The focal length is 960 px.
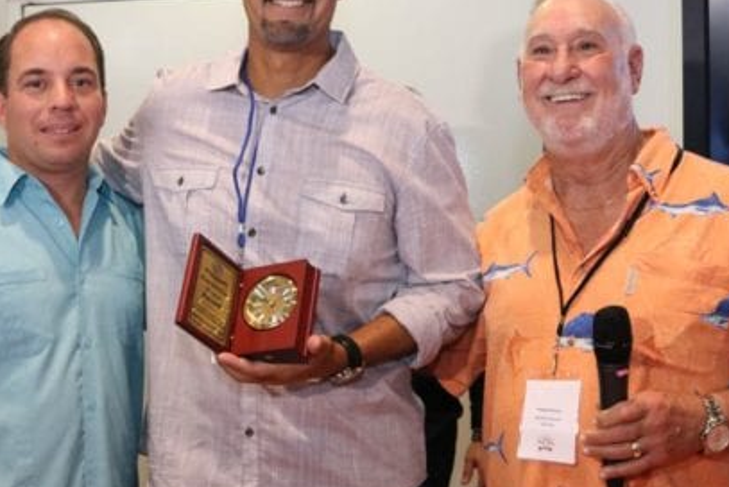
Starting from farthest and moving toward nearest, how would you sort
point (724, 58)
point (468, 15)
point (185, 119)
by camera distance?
point (468, 15) > point (724, 58) > point (185, 119)

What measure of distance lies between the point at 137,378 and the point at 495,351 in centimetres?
67

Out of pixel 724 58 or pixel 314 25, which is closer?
pixel 314 25

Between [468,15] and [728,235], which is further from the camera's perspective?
[468,15]

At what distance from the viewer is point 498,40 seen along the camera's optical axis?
3.59 m

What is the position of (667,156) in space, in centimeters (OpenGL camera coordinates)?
(54, 15, -175)

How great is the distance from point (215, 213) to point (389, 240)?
0.32 meters

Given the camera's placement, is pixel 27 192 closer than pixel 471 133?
Yes

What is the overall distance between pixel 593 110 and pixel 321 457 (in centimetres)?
78

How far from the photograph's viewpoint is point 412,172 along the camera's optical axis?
5.76 ft

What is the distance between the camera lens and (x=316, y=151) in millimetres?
1735

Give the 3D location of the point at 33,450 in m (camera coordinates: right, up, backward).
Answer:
(-0.57, -0.36, -1.62)

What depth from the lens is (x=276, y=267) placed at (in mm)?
1506

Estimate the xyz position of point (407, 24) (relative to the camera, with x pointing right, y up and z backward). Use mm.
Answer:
(160, 824, -3614)

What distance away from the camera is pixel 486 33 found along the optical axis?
359 centimetres

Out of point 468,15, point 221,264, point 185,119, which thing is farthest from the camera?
point 468,15

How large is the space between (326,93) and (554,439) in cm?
72

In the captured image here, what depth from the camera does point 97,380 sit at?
166 cm

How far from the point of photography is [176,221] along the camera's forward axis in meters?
1.72

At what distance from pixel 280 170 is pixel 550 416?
2.06 feet

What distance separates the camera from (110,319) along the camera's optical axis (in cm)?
171

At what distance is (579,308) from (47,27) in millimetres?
1073

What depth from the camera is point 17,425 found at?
161 centimetres
